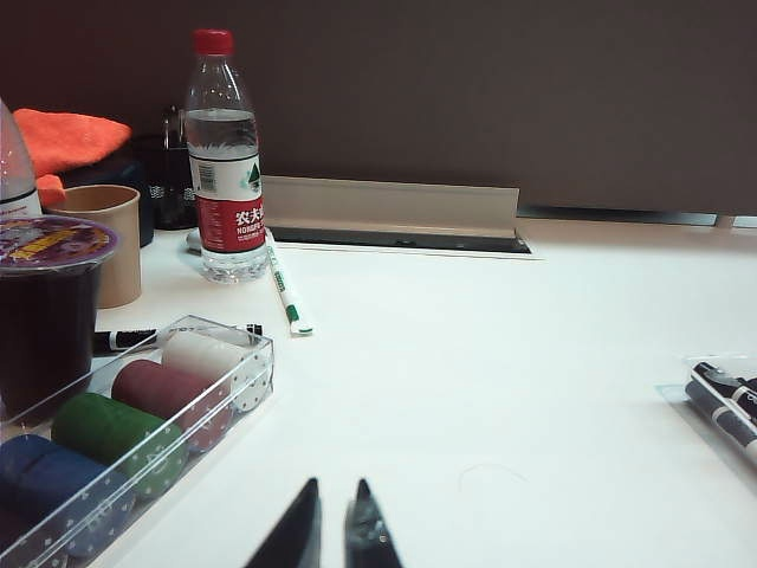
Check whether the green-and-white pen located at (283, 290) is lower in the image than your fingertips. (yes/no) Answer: No.
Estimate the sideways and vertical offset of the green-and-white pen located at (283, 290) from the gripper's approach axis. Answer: The gripper should go 9.6 cm left and 17.5 cm down.
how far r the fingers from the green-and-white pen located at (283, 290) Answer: It measures 43.3 cm.
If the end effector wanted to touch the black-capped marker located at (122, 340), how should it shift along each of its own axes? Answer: Measured from the fingertips in gripper coordinates, the black-capped marker located at (122, 340) lies 19.7 cm left, 15.7 cm down and 27.4 cm forward.
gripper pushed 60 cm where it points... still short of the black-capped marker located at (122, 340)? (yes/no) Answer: no
